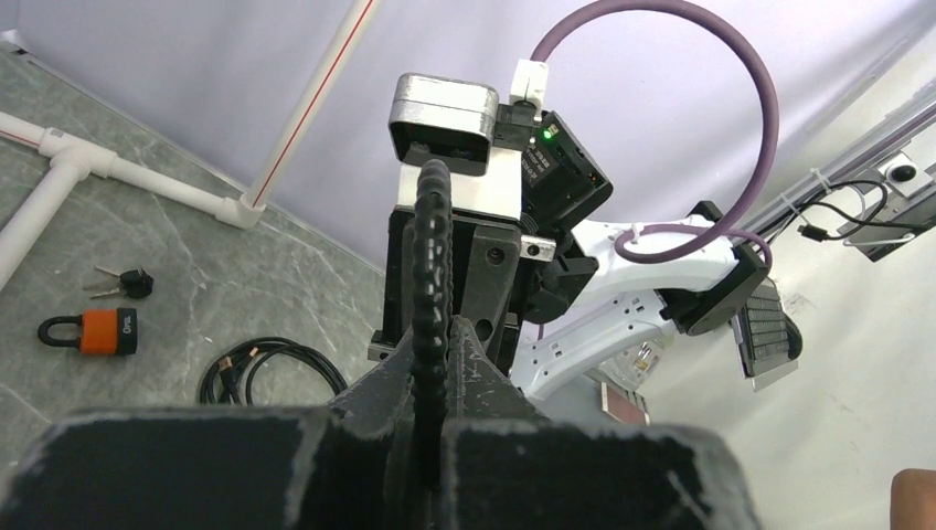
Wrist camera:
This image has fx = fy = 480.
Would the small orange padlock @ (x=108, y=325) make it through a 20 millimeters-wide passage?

No.

